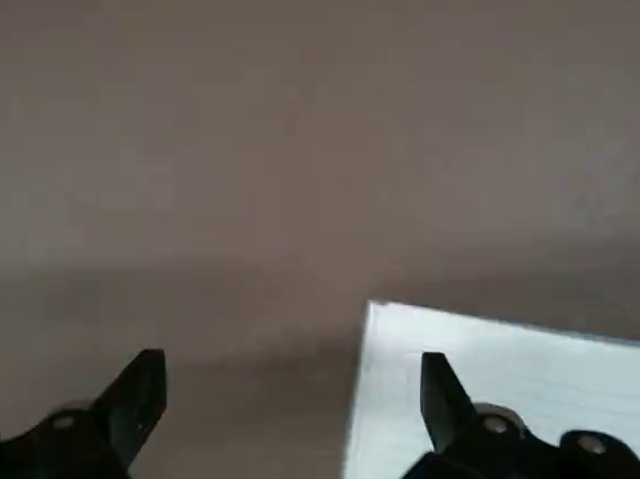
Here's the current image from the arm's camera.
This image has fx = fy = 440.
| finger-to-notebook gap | 14.5 cm |
